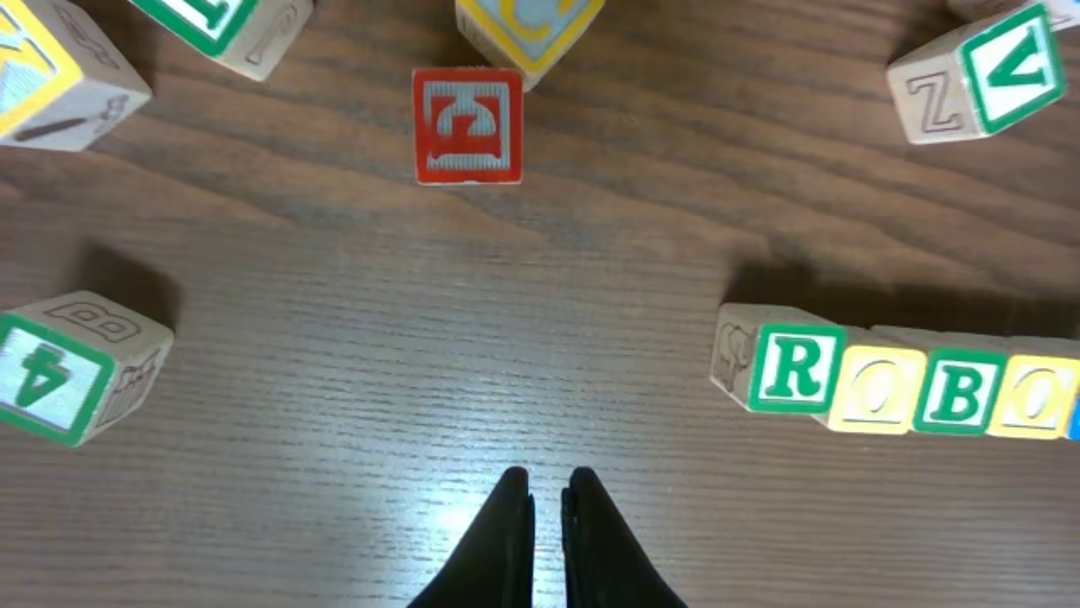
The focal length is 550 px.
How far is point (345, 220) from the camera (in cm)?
17.6
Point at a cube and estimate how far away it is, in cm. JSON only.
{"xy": [242, 32], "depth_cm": 13.7}
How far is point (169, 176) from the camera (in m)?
0.17
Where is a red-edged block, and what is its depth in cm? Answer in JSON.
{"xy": [469, 98], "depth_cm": 14.5}
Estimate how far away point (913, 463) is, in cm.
22.3
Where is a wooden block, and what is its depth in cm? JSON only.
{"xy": [85, 352], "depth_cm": 14.7}
